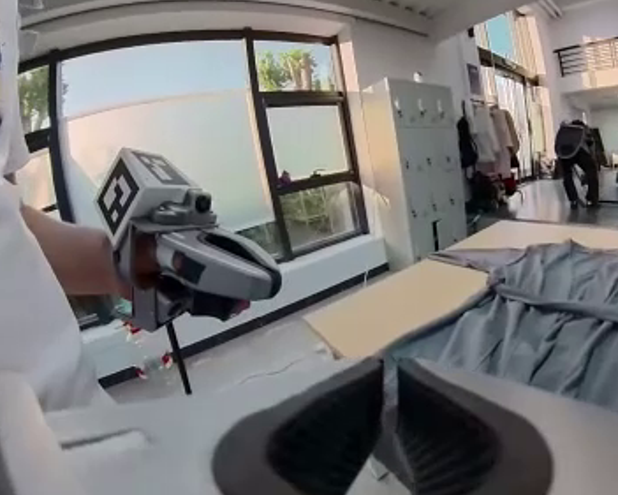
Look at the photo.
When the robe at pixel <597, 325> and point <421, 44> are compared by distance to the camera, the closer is the robe at pixel <597, 325>.
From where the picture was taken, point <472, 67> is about 2.89 m away.
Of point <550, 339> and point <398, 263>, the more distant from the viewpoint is point <398, 263>.
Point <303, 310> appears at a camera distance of 2.38 m.
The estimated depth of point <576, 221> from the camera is 1.85 m.
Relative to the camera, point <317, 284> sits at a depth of 2.47 m.
